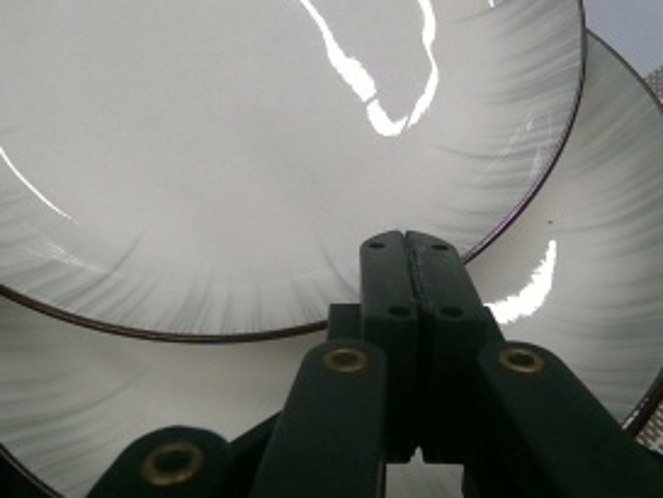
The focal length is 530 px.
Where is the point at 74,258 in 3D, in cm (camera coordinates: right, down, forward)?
(-6.2, 0.2, 13.1)

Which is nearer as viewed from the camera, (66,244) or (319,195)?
(66,244)

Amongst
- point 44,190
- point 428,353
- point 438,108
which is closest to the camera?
point 428,353

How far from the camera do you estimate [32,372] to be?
4.45 inches

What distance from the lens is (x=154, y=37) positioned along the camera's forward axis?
17.9cm

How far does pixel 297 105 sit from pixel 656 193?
109 millimetres

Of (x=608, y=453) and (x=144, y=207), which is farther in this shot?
(x=144, y=207)

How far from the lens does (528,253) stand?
0.438ft

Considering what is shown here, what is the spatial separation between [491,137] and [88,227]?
11.5 centimetres

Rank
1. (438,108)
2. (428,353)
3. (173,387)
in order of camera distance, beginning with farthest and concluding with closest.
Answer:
(438,108)
(173,387)
(428,353)

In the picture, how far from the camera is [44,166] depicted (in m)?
0.149

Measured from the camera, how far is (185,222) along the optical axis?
0.495 ft

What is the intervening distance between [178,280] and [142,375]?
0.025m

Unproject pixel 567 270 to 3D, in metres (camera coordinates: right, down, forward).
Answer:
(0.057, 0.005, 0.124)

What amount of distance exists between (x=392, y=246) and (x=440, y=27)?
10.5 centimetres

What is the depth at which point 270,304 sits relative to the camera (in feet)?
0.428

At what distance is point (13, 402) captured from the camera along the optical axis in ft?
0.348

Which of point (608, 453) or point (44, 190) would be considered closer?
point (608, 453)

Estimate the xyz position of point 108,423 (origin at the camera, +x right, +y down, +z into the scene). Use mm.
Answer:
(-46, 36, 110)

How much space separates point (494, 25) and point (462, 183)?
5.6 cm

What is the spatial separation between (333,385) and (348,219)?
8.9cm

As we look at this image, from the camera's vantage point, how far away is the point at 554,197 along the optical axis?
137 millimetres

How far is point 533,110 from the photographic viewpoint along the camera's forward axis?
0.147 meters
